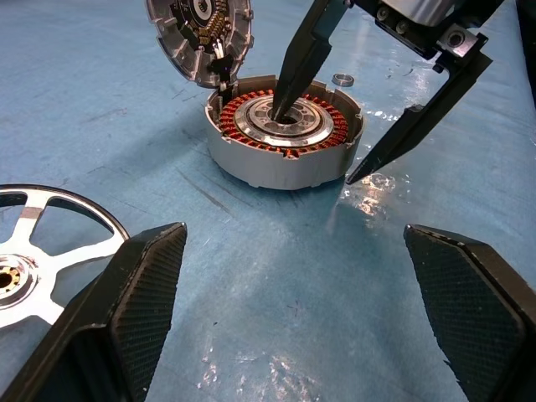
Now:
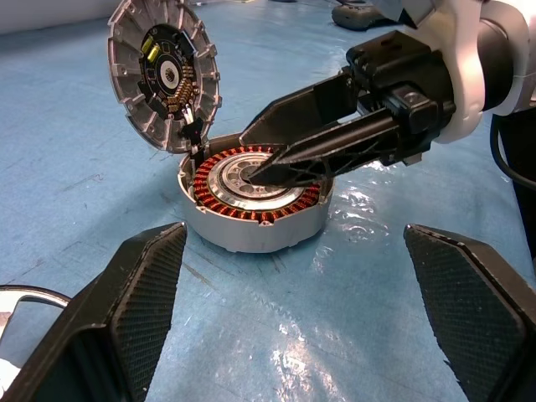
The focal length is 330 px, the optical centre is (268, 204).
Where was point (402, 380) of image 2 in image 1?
[414, 310]
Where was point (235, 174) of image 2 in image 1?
[263, 112]
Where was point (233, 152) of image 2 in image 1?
[261, 94]
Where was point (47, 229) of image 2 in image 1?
[72, 154]
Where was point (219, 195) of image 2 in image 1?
[245, 131]
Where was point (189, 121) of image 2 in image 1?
[219, 56]
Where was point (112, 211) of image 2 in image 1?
[135, 142]
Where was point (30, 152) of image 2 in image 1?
[56, 84]
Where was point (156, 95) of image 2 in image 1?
[187, 23]
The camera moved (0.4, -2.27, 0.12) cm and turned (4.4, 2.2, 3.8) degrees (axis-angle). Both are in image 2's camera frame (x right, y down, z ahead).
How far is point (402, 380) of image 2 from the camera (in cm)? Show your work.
In image 1: (414, 310)
Lens distortion: small
With the camera's turn undone = (414, 310) rotated by (-4.4, -2.2, -3.8) degrees = (410, 327)
Parallax in y = 327 - 380 = -53 px
Pixels from centre = 327 - 204 = 123 px
Depth = (focal length · move down - pixels from centre · move ahead) / parallax = (330 · (-2.27) - 123 · 0.12) / (-53) = (-749.1 - 14.76) / (-53) = -763.86 / (-53) = 14.4 cm
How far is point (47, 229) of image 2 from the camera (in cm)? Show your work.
In image 1: (72, 154)
Lens distortion: small
With the camera's turn undone = (72, 154) rotated by (-4.4, -2.2, -3.8) degrees = (54, 192)
Parallax in y = 192 - 229 = -37 px
Pixels from centre = 192 - 204 = -12 px
Depth = (focal length · move down - pixels from centre · move ahead) / parallax = (330 · (-2.27) - (-12) · 0.12) / (-37) = (-749.1 - (-1.44)) / (-37) = -747.66 / (-37) = 20.2 cm
